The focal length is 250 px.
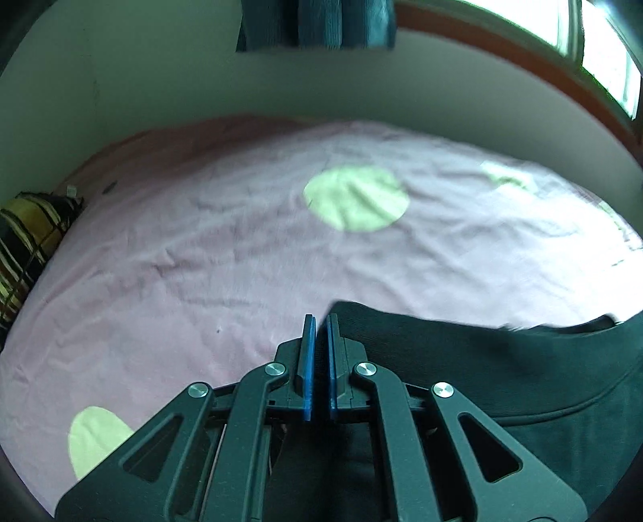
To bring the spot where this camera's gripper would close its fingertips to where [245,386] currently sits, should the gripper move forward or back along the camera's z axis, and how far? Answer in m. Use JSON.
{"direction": "back", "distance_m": 0.062}

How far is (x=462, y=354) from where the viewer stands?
0.414 feet

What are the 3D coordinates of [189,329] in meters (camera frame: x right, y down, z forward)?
(-0.083, 0.043, 0.143)

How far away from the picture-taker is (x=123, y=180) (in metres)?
0.26

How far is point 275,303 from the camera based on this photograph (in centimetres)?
15.8

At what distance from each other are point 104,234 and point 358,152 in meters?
0.31

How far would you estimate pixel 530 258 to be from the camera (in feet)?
0.59

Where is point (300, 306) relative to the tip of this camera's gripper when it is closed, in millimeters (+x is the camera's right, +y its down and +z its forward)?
(-10, -7, 26)

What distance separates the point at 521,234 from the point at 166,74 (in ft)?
2.48

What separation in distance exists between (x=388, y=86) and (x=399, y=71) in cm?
4.4

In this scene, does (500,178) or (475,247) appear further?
(500,178)

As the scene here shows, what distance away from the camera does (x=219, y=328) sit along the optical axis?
5.72 inches

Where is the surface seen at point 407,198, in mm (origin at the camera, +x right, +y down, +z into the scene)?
(85, -61, 223)

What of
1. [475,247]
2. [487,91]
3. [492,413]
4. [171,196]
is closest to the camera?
[492,413]

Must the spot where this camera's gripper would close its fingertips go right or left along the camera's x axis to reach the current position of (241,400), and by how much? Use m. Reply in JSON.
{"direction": "left", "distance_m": 0.022}

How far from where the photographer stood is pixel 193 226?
0.20m

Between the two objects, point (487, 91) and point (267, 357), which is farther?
point (487, 91)

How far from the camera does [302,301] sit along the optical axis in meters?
0.16

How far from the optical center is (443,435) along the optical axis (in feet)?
0.16

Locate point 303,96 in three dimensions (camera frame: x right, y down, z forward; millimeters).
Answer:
(-30, -345, 438)

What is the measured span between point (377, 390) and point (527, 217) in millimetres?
294

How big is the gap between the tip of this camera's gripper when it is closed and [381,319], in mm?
42

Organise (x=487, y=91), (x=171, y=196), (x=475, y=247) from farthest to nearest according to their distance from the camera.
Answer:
(x=487, y=91) → (x=171, y=196) → (x=475, y=247)

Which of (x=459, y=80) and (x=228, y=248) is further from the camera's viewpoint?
(x=459, y=80)

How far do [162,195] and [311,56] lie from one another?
39.9cm

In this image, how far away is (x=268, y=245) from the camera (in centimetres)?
19.1

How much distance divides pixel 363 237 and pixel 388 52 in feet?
1.41
